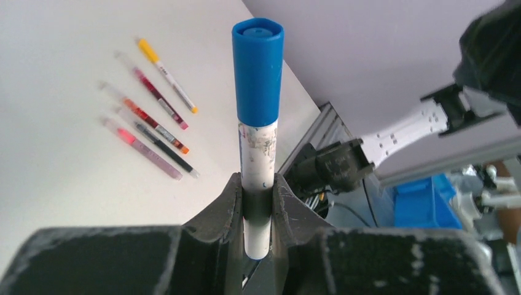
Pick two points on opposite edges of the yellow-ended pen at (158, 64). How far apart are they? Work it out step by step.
Physical size ≈ 15.1 cm
Endpoints: (137, 38), (196, 112)
Size in pixels = sqrt((196 - 137)^2 + (112 - 38)^2) = 95 px
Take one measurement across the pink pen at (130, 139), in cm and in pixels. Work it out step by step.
Physical size ≈ 12.7 cm
Endpoints: (103, 119), (181, 178)
Size in pixels = sqrt((181 - 103)^2 + (178 - 119)^2) = 98 px
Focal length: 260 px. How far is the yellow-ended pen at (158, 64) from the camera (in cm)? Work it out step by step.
Distance from the camera = focal length * physical size / size in pixels = 260 * 15.1 / 95 = 41.3 cm
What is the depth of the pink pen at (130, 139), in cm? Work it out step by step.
Distance from the camera = focal length * physical size / size in pixels = 260 * 12.7 / 98 = 33.7 cm
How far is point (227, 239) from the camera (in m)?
0.062
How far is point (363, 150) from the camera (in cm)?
45.4
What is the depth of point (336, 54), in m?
0.693
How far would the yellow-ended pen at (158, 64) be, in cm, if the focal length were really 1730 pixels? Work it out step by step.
Distance from the camera = focal length * physical size / size in pixels = 1730 * 15.1 / 95 = 275.0 cm
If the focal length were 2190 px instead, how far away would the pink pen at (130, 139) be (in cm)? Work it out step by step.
Distance from the camera = focal length * physical size / size in pixels = 2190 * 12.7 / 98 = 283.8 cm
